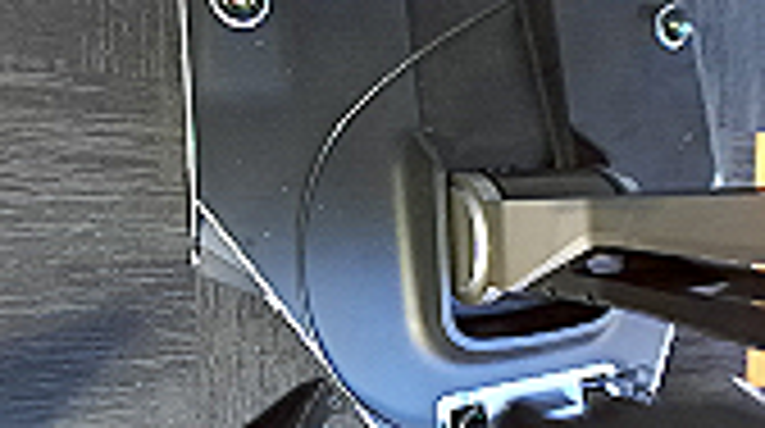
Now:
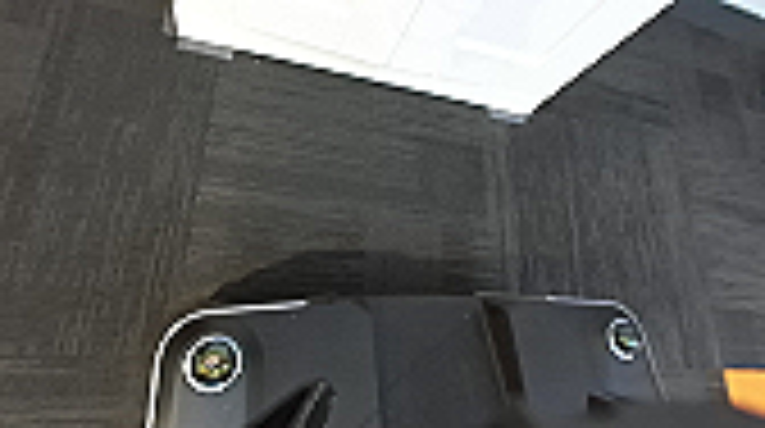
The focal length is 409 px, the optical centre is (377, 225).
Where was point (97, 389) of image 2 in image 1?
[134, 107]
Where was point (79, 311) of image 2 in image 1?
[98, 29]
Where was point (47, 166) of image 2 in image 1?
out of view
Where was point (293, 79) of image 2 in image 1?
out of view
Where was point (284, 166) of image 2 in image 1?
out of view
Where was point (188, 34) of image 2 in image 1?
out of view
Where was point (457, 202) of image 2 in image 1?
out of view
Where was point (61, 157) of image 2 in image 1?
out of view
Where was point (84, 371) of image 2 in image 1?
[117, 89]
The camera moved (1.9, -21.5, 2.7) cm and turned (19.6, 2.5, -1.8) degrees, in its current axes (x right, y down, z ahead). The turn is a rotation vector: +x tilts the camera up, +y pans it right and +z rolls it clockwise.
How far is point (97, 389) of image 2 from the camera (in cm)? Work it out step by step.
Same point in image 1: (134, 107)
Lens distortion: small
Without the rotation = (134, 107) rotated by (-19.6, -2.5, 1.8) degrees = (121, 241)
Shift in y = 241 - 389 = -148 px
Pixels from centre = 241 - 225 = 16 px
Depth = (focal length * move down - pixels from centre * move ahead) / shift = (409 * (-21.5) - 16 * 2.7) / (-148) = (-8793.5 - 43.2) / (-148) = -8836.7 / (-148) = 59.7 cm
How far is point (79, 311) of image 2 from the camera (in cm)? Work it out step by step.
Same point in image 1: (98, 29)
Lens distortion: small
Without the rotation = (98, 29) rotated by (-19.6, -2.5, 1.8) degrees = (104, 171)
Shift in y = 171 - 311 = -140 px
Pixels from centre = 171 - 225 = -54 px
Depth = (focal length * move down - pixels from centre * move ahead) / shift = (409 * (-21.5) - (-54) * 2.7) / (-140) = (-8793.5 - (-145.8)) / (-140) = -8647.7 / (-140) = 61.8 cm
